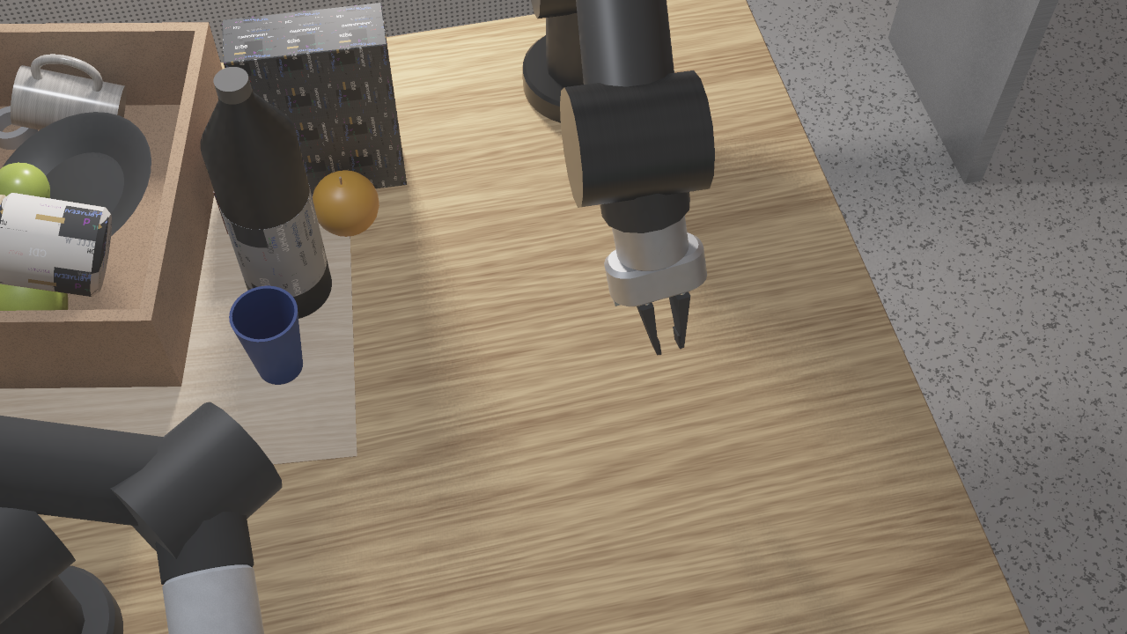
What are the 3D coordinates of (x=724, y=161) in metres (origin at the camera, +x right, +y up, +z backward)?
(0.185, 0.179, -1.485)

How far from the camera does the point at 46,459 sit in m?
0.97

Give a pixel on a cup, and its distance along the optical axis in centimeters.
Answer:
(265, 321), 129.7 centimeters

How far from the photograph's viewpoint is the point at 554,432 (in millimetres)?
1284

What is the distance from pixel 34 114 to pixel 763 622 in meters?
0.95

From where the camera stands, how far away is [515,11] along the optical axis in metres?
1.96

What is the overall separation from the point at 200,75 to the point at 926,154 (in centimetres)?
144.9

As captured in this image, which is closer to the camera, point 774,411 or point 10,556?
point 10,556

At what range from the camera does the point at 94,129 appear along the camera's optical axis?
54.77 inches

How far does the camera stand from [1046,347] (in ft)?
7.03

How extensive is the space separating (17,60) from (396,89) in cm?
42.7

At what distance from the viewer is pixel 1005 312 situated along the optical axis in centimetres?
218.2

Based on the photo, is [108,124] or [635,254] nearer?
[635,254]

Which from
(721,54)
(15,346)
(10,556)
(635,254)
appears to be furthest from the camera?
(721,54)

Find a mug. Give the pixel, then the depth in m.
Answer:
(61, 93), 1.422 m

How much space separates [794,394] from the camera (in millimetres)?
1311

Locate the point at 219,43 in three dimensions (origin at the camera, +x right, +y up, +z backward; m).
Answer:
(-0.501, 0.398, -1.877)

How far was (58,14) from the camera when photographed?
177.1 cm

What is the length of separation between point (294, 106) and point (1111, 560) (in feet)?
4.53
